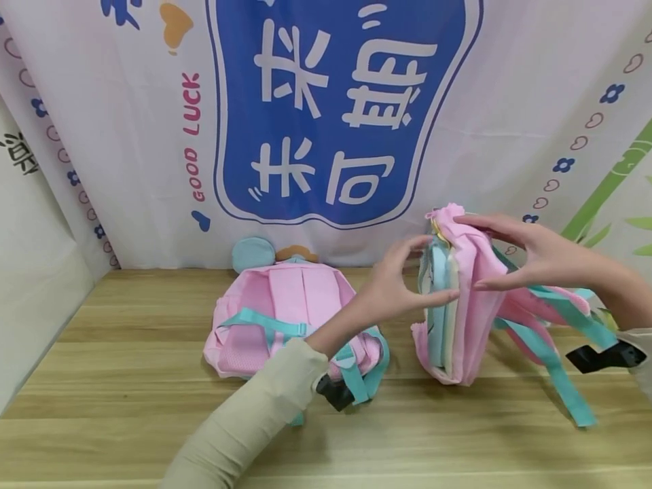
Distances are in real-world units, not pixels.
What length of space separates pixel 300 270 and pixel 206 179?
0.887 ft

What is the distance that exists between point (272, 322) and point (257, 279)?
0.177 meters

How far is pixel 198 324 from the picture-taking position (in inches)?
23.61

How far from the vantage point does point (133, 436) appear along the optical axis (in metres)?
0.437

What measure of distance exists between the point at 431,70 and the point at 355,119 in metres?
0.143

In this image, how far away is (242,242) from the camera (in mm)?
687

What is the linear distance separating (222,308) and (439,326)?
372 millimetres

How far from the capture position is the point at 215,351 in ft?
1.674

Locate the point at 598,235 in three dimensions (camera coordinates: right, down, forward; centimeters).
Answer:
(52.9, -1.9, 66.9)

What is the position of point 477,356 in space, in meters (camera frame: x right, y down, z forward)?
(0.206, 0.170, 0.459)

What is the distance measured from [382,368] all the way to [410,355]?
8.4cm

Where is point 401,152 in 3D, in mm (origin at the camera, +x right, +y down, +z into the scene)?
(136, -186, 604)

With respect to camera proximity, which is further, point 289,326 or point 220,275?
point 220,275

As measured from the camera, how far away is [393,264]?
15.85 inches

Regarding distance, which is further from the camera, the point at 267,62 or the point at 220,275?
the point at 220,275

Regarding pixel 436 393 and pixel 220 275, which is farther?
pixel 220 275

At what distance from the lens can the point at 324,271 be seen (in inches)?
26.89

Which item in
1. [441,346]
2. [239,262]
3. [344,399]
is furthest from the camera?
[239,262]

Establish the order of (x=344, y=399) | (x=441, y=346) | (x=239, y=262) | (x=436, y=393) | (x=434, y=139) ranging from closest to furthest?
(x=344, y=399)
(x=441, y=346)
(x=436, y=393)
(x=434, y=139)
(x=239, y=262)

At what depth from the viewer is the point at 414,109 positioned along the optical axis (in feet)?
1.780

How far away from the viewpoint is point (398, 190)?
0.661 m

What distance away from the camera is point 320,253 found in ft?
2.473

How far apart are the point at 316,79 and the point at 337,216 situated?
0.298 meters
